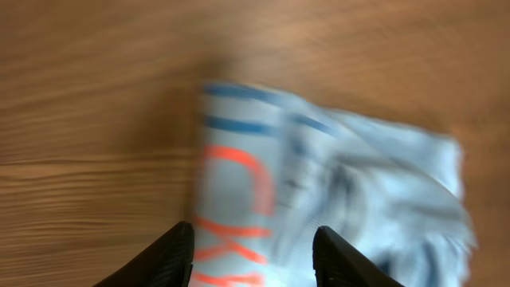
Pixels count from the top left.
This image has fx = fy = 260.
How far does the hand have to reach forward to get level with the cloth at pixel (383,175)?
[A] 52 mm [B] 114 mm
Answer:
B
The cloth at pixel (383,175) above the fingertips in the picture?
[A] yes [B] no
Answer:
A
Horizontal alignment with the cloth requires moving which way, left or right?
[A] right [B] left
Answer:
A
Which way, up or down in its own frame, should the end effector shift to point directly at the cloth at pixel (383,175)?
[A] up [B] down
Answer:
B
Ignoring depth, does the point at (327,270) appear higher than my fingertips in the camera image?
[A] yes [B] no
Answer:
B
